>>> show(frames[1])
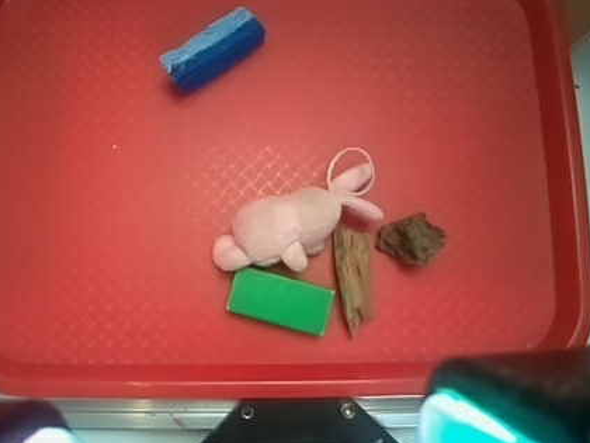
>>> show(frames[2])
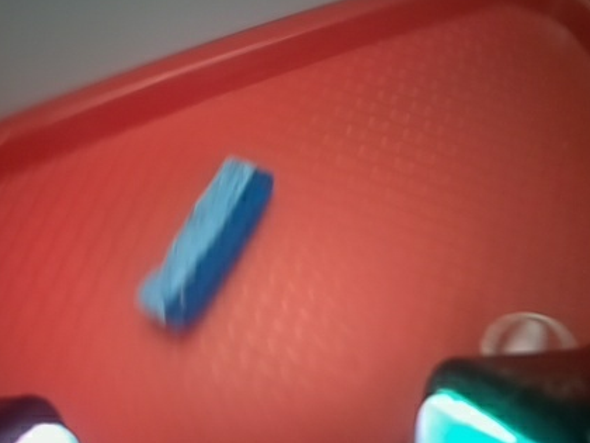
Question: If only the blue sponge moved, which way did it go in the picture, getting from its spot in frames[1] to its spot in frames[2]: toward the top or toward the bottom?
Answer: toward the bottom

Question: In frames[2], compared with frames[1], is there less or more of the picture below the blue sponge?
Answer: less

